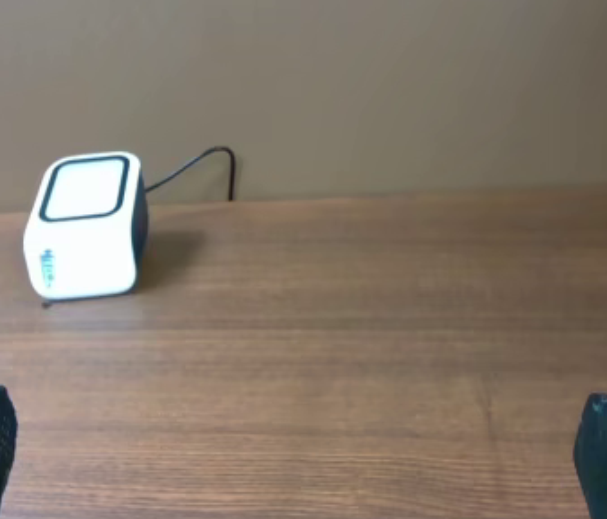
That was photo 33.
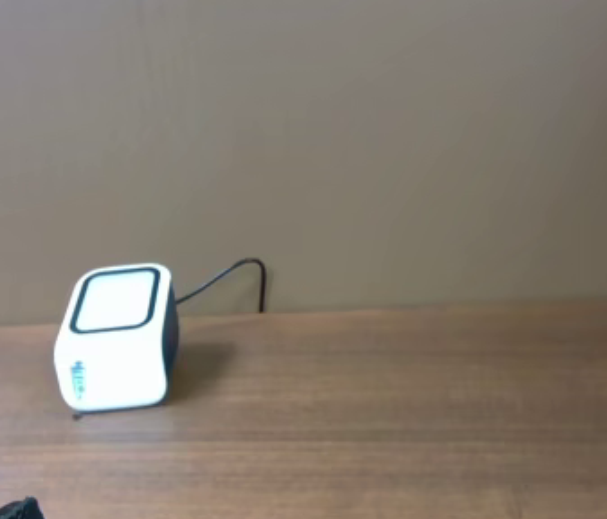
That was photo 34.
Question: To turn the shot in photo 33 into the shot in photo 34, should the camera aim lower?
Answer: no

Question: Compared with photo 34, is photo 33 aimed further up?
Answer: no

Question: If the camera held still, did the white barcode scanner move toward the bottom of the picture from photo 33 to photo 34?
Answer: yes

